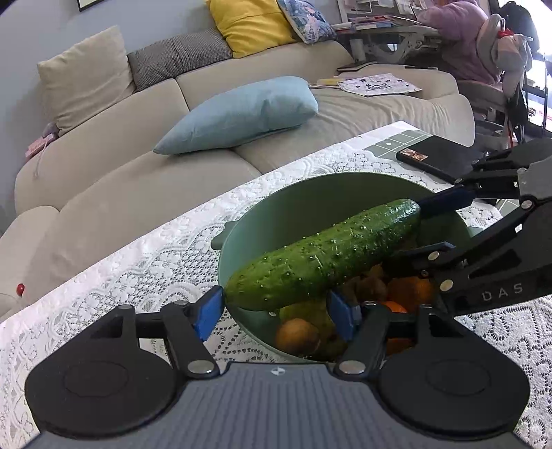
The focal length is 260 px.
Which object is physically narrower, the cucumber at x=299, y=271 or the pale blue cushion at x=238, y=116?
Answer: the cucumber
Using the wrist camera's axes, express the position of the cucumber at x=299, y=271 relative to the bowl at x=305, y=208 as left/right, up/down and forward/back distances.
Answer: 17 mm to the left, 44 mm down and 128 mm back
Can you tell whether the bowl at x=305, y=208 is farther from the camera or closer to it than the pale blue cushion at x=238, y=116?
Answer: closer
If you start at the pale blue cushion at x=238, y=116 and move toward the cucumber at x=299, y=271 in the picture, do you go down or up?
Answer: down
